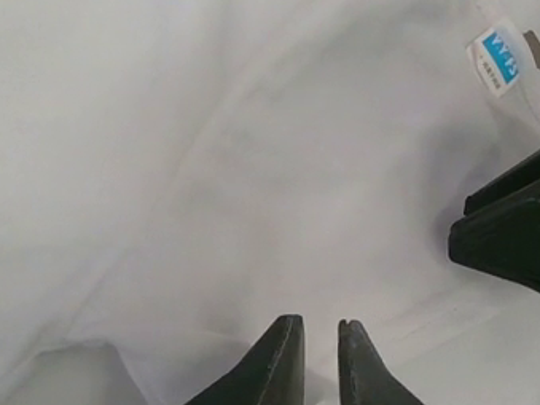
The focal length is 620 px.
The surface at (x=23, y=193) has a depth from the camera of 172 mm.
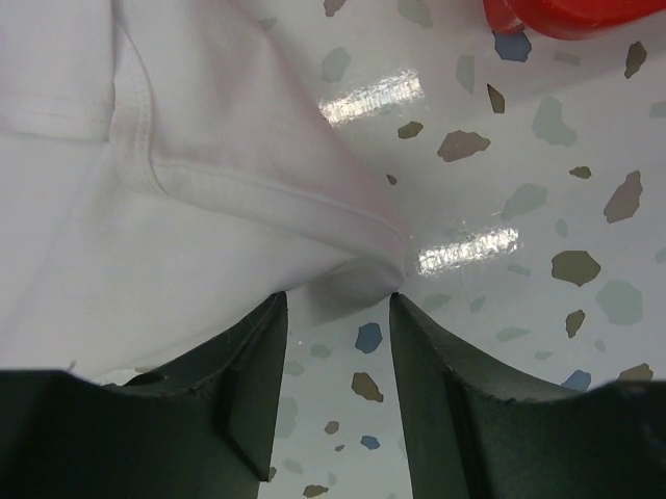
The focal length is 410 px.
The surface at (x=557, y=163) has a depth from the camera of 169 mm.
